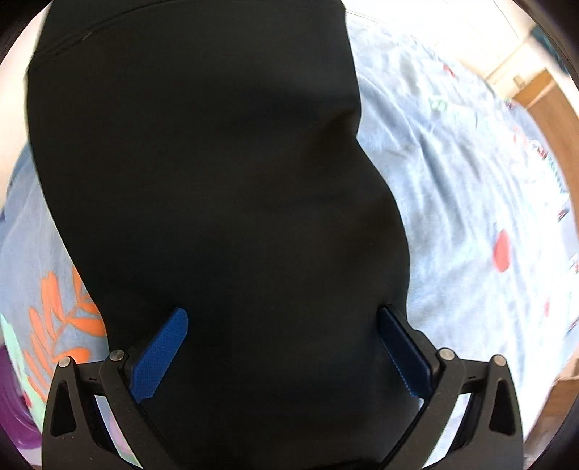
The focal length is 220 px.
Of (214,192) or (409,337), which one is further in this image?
(214,192)

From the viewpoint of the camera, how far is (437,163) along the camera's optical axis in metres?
0.151

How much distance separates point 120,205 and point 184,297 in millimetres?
62

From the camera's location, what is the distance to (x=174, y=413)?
94mm

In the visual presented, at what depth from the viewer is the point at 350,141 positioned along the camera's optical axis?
138 mm

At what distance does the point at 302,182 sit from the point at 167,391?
0.151 m

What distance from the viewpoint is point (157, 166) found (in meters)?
0.101

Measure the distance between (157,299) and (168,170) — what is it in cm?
7.0

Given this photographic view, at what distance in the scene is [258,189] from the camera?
0.394 feet

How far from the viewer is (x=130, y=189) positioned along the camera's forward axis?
3.82 inches

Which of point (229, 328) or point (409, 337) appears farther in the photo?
point (229, 328)

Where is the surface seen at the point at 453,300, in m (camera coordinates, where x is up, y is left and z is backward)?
(-0.045, -0.130, -0.128)

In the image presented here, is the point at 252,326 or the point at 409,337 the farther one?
the point at 252,326

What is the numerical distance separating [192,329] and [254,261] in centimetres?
5.0

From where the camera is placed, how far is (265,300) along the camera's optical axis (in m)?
0.113

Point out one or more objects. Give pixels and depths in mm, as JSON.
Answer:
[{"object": "pants", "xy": [216, 180], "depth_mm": 113}]

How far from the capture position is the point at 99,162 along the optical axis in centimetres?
8.9

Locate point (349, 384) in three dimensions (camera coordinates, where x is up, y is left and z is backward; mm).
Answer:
(-86, -40, -110)
